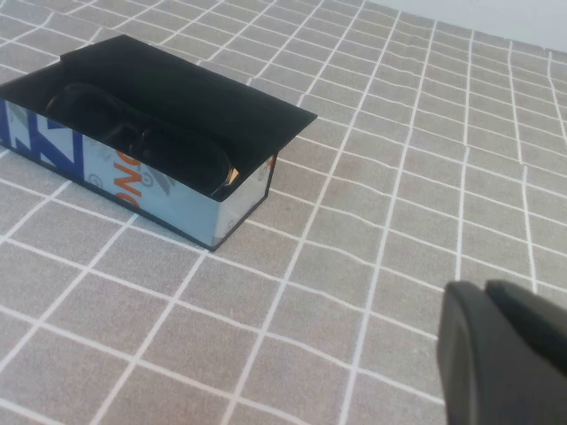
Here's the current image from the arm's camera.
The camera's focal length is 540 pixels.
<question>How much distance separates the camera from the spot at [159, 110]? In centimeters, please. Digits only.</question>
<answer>34.4</answer>
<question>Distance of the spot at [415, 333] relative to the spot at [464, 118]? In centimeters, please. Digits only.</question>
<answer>28.9</answer>
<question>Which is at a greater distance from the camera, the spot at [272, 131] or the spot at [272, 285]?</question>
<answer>spot at [272, 131]</answer>
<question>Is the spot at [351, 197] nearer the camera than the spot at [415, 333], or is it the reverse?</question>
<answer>spot at [415, 333]</answer>
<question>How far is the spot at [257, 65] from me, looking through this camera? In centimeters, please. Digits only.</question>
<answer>51.4</answer>
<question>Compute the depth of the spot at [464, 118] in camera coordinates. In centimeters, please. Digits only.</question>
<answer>51.2</answer>
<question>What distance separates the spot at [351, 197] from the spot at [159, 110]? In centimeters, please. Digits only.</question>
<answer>14.2</answer>
